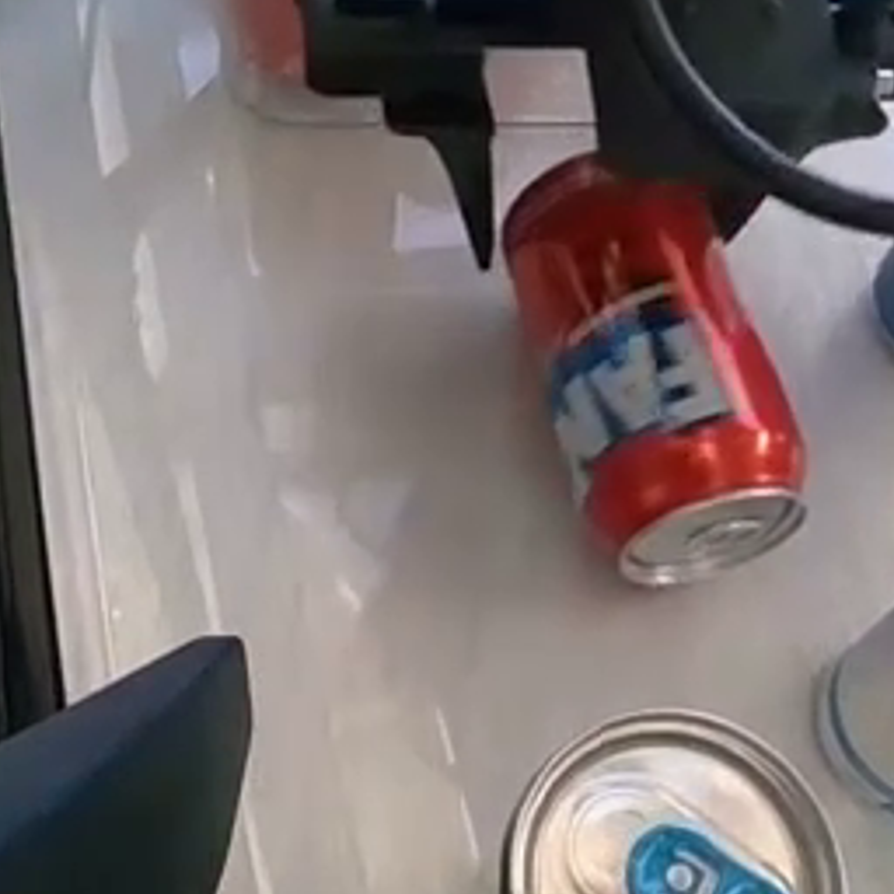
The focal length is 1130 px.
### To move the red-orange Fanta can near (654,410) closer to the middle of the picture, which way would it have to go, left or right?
Left

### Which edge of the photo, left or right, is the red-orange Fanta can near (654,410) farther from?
Left

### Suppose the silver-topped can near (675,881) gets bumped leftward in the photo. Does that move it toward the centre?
Yes

